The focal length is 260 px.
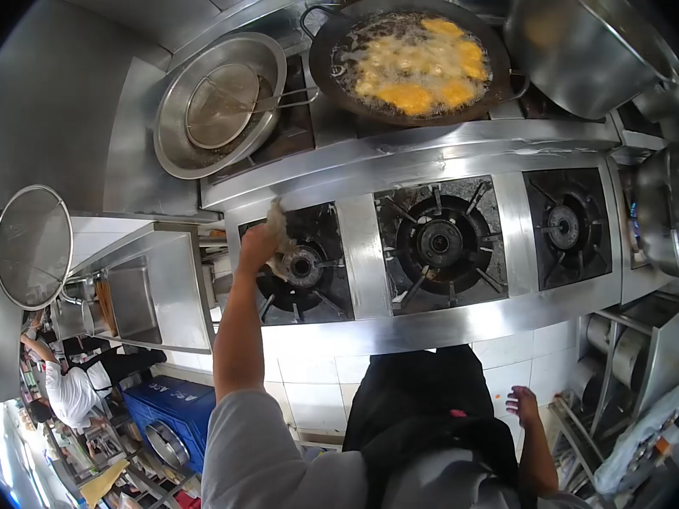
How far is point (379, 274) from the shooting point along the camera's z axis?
624mm

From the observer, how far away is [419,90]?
0.403 meters

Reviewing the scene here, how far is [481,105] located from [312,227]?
0.483m

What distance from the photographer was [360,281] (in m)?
0.641

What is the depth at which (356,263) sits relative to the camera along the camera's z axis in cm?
64.0

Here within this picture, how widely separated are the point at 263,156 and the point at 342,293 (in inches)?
15.30

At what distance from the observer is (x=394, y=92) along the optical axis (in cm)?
41.7

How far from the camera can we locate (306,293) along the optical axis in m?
0.801

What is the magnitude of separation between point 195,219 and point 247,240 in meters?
0.225

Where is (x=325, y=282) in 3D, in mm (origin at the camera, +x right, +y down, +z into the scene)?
(-37, 75, 706)

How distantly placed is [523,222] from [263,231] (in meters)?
0.630

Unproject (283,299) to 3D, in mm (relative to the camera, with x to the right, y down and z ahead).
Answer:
(-158, 126, 718)

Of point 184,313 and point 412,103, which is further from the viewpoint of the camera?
point 184,313

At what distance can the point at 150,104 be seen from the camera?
46.5cm

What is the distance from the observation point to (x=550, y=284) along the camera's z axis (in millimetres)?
493

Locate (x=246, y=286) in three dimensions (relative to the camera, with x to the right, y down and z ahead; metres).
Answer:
(-0.181, 0.063, 0.487)

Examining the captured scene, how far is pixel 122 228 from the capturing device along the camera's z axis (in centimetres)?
58.4

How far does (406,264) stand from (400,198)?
0.161 metres

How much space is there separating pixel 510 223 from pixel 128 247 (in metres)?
1.293
